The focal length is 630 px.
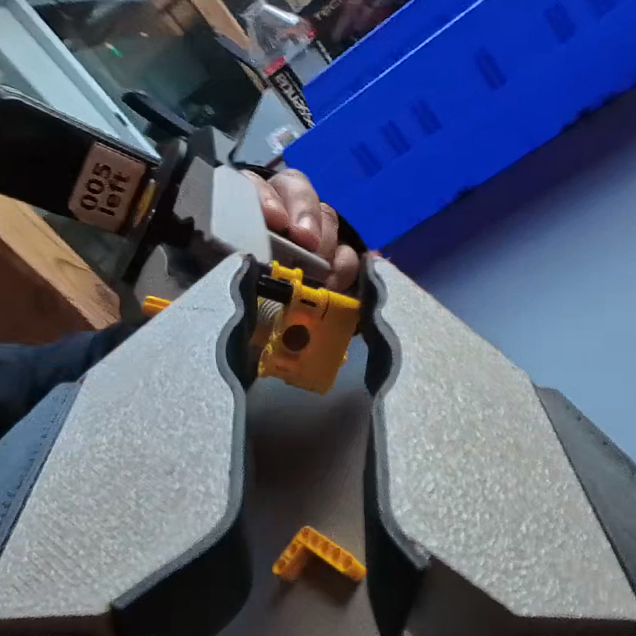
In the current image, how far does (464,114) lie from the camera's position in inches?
15.96

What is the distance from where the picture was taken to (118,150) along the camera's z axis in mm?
304

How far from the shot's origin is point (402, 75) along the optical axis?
38.8 centimetres

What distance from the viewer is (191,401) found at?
0.298 ft

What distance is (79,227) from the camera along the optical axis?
473.1cm

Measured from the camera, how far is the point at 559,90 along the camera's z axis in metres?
0.399
